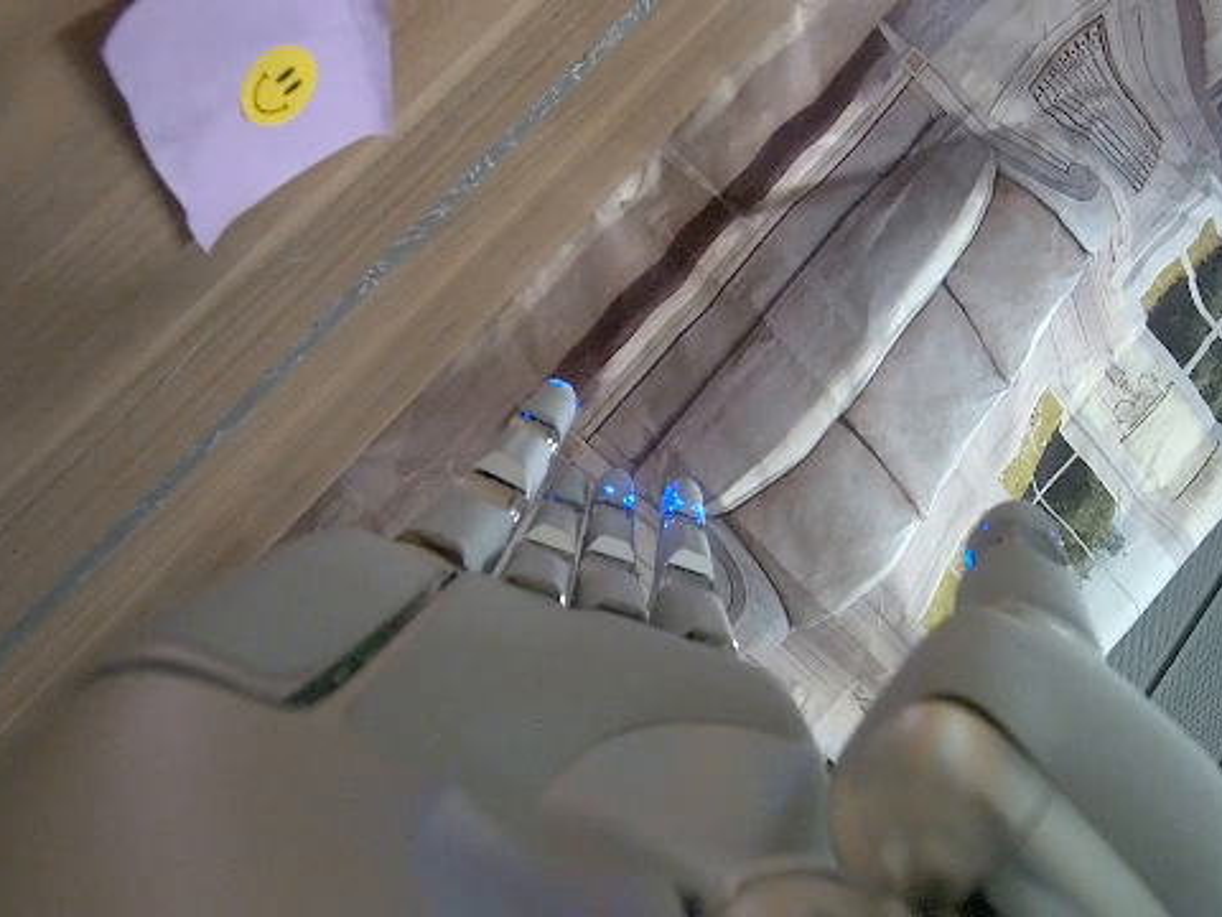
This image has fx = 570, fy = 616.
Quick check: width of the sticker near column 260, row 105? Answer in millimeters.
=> 19
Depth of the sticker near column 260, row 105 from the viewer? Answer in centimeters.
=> 16.1
